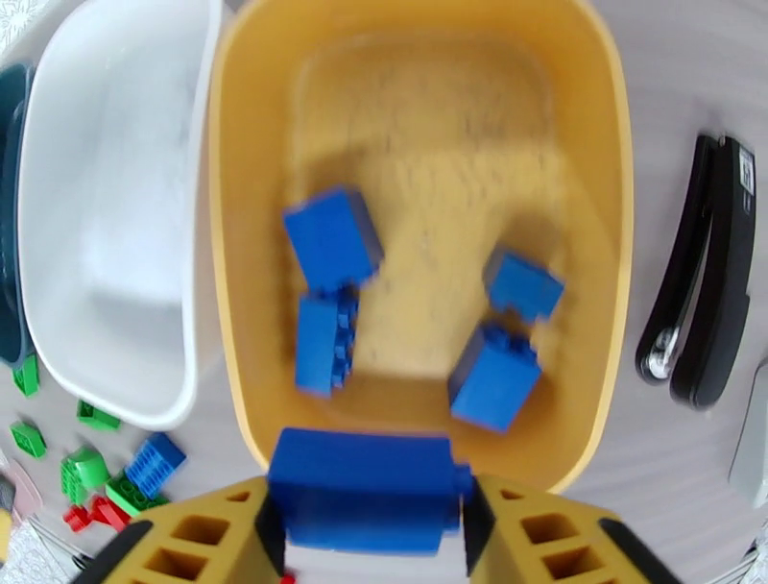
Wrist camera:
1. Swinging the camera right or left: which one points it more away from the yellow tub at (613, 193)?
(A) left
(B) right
A
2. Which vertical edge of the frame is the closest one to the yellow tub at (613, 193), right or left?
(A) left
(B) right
B
